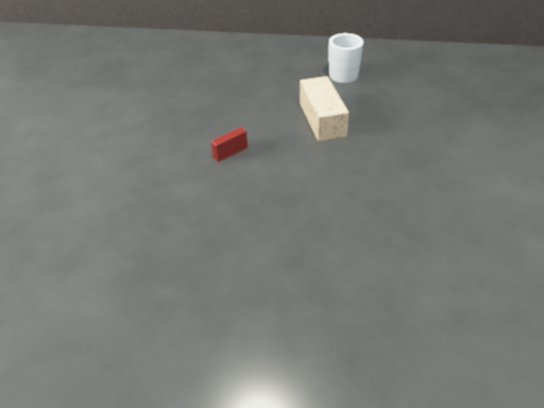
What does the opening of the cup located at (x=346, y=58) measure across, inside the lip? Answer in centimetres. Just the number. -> 4
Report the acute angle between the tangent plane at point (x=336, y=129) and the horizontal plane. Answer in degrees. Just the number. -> 90
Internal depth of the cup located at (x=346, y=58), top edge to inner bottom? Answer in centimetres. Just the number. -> 6
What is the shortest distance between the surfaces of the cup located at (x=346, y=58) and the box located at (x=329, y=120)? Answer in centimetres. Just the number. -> 6
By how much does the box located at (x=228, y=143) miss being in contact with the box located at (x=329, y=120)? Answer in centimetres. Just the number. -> 10
